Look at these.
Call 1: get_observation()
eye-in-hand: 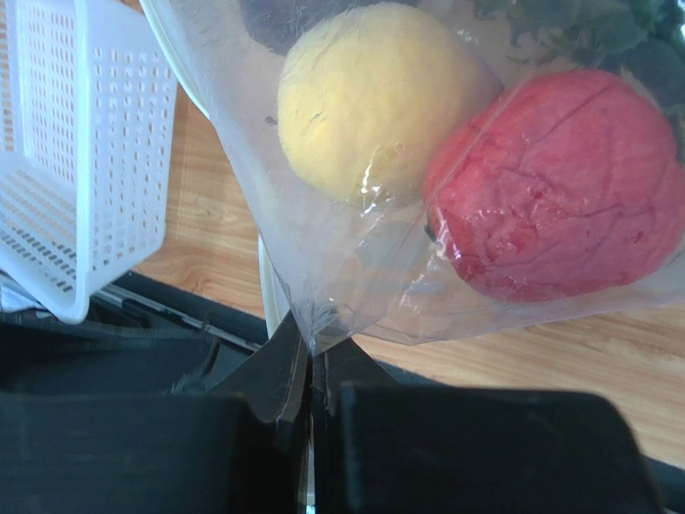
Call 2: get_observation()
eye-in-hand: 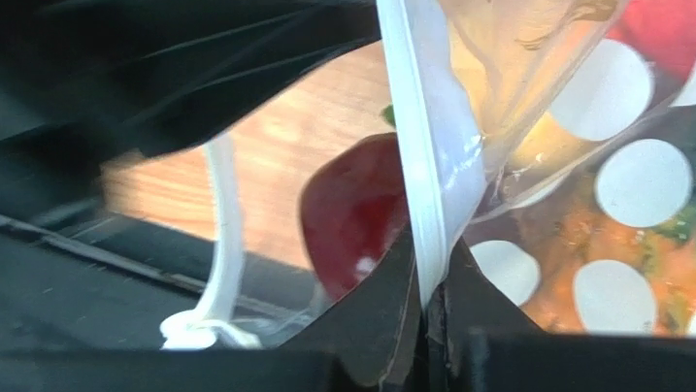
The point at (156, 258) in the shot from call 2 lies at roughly 15.6 inches from the camera.
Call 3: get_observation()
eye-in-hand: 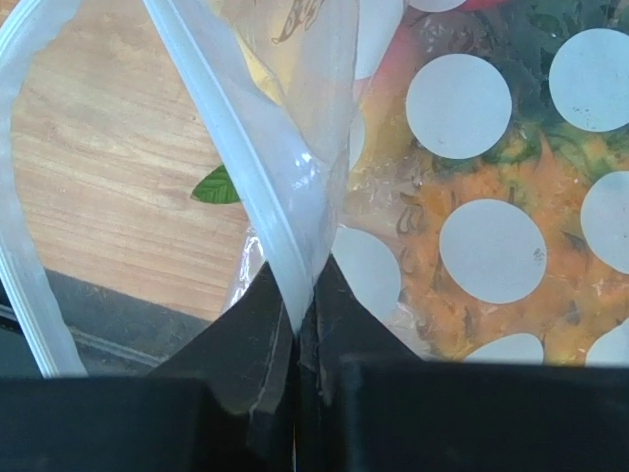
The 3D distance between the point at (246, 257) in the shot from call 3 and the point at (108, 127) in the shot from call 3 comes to 3.6 inches.
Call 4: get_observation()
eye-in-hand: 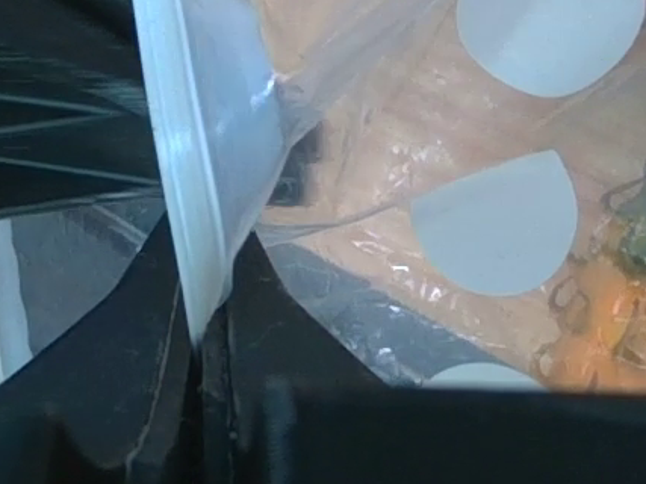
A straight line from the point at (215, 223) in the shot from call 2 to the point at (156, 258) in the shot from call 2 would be 2.0 inches long.
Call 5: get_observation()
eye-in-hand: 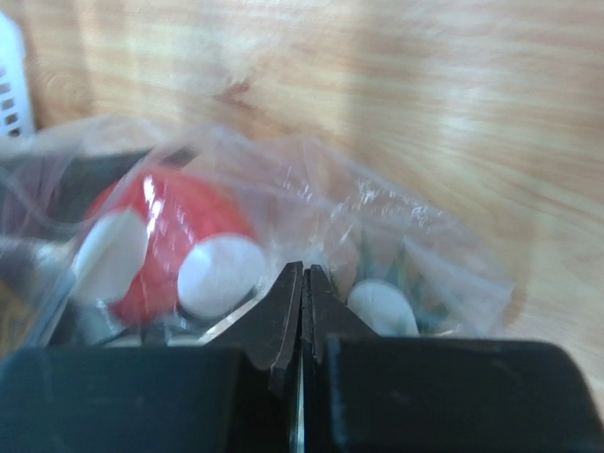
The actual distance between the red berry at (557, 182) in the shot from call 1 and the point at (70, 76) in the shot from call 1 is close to 19.2 inches.
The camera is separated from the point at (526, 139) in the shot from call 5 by 4.6 inches.
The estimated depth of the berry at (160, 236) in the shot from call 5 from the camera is 6.1 inches.
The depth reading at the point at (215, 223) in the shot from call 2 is 14.7 inches.
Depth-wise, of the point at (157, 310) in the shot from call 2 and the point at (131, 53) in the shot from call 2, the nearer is the point at (131, 53) in the shot from call 2.
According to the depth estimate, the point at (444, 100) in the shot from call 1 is 6.2 inches from the camera.
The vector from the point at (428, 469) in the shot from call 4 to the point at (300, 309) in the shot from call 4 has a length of 2.7 inches.
